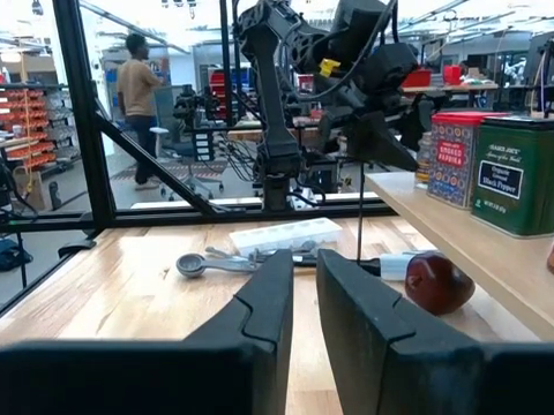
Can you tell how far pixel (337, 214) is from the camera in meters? The estimated depth of pixel (337, 214) from the camera is 0.763 m.
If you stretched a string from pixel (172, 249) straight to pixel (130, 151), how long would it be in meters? Measured point to point, pixel (172, 249) and pixel (130, 151) are 0.225 m apart.
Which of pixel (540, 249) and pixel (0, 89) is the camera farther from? Ranking pixel (540, 249) and pixel (0, 89) by depth, the farther comes out as pixel (0, 89).
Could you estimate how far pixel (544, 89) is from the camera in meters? Seen from the camera, pixel (544, 89) lies at a depth of 3.638 m.
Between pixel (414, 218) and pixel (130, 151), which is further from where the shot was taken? Checking pixel (130, 151) against pixel (414, 218), the farther from the camera turns out to be pixel (130, 151).
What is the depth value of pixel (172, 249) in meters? As far as I can tell, pixel (172, 249) is 0.639 m from the camera.
